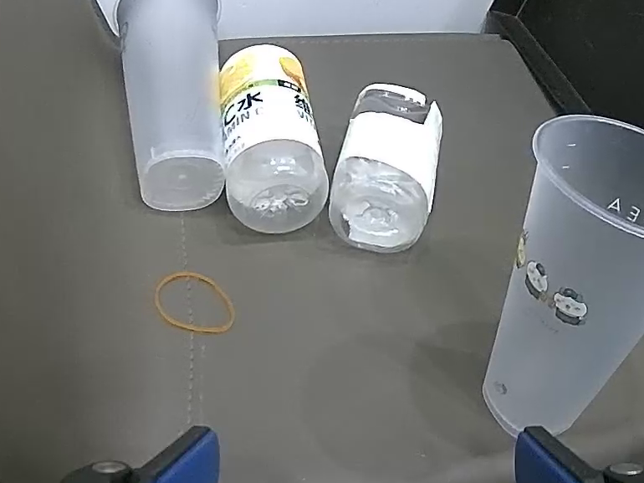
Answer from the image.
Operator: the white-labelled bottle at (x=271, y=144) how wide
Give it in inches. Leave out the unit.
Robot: 2.1
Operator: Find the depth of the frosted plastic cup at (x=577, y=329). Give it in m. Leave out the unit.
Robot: 0.237
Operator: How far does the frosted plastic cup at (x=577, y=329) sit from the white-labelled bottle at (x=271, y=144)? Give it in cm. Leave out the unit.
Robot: 18.9
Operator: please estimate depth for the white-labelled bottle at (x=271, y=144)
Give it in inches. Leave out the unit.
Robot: 13.0
